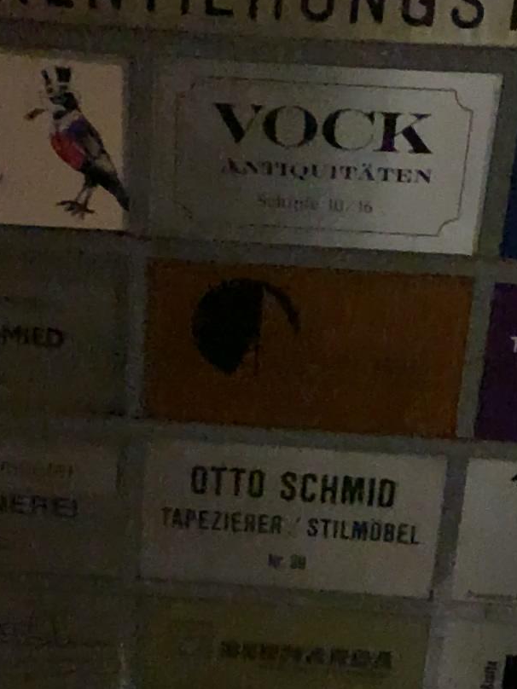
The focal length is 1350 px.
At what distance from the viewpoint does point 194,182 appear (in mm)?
1357

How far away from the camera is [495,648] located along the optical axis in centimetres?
154

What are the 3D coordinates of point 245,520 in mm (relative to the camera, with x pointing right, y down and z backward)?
(-14, 195, -1491)

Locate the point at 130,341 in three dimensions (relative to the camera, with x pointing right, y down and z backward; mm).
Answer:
(-135, -3, -1422)

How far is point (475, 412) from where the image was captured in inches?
56.3

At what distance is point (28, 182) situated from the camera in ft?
4.47

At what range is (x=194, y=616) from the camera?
154 centimetres

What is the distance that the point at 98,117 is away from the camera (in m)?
1.34

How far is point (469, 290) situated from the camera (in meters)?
1.38

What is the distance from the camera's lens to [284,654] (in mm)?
1558

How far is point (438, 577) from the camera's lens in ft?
4.95

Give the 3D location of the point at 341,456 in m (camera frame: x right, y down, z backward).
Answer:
(0.09, 0.12, -1.45)
